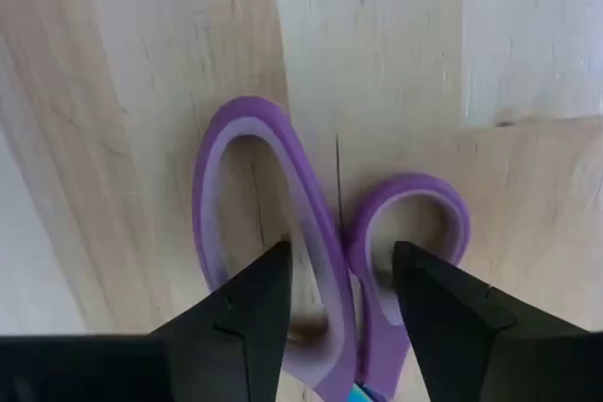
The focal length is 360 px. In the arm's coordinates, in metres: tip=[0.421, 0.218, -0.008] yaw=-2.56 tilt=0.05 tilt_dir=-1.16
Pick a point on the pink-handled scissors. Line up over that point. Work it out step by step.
Pink-handled scissors: pixel (333, 364)
Going straight down, the gripper lands at: (351, 260)
Error right in the picture ≈ -0.006 m
Error up in the picture ≈ -0.025 m
Picture right, in the arm's axes = (cos(yaw), sin(yaw)) = (cos(-2.56), sin(-2.56)) = (-0.836, -0.549)
Picture up, in the arm's axes = (-sin(yaw), cos(yaw)) = (0.549, -0.836)
Move = error right × picture right + error up × picture up = -0.006 × (-0.836, -0.549) + (-0.025) × (0.549, -0.836) = (-0.009, 0.024) m
Target = tip + move = (0.421, 0.218) + (-0.009, 0.024) = (0.412, 0.242) m
Distance to move = √((-0.009)² + 0.024²) = 0.026 m
Already lined up (within 0.02 m)? 0.026 ≥ 0.02, so no
